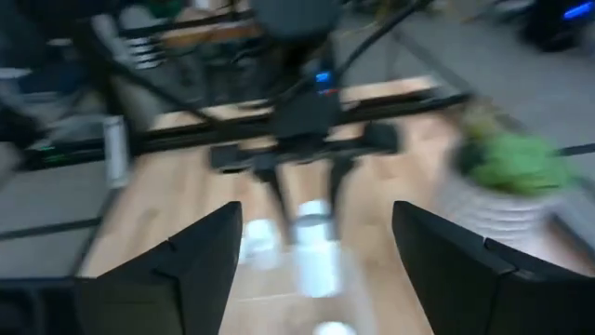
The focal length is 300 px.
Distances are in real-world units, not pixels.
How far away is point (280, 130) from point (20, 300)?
9.69 inches

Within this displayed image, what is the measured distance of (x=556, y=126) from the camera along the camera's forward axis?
2.020 metres

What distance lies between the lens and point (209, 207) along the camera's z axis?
0.557 meters

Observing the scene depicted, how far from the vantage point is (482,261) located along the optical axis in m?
0.066

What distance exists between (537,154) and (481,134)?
6.2 cm

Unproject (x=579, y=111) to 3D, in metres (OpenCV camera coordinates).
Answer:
(1.992, -0.381, 2.105)

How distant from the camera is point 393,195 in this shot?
0.533 m

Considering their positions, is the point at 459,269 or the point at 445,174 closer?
the point at 459,269

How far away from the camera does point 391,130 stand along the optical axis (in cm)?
28.4

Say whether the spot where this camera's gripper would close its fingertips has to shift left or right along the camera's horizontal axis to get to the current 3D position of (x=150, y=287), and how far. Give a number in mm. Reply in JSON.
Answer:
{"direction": "left", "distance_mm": 34}

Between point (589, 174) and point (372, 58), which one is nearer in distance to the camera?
point (589, 174)

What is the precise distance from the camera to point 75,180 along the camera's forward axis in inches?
79.45

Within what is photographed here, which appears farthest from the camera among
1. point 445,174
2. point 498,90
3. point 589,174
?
point 498,90

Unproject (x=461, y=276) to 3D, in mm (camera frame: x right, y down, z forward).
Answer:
(40, 27, 73)

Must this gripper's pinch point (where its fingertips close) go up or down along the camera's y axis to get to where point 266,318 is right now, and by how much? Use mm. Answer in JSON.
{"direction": "down", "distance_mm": 179}

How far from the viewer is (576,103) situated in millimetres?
2175

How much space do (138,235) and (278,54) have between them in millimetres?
427

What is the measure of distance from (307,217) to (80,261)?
42.9 cm

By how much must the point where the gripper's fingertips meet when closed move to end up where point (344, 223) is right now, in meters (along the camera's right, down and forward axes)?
(0.069, 0.077, 0.388)

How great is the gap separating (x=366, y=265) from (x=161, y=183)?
43.6cm

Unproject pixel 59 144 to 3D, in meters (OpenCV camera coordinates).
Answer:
(-0.574, -0.051, 0.728)

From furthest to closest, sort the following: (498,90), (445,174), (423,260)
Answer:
1. (498,90)
2. (445,174)
3. (423,260)

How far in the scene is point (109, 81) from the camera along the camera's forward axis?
0.604 metres

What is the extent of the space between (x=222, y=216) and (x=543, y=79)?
3246 mm

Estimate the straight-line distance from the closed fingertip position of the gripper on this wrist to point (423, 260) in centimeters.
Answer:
3.5

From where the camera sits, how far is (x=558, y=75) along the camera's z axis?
2.505 m

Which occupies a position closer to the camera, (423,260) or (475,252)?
(475,252)
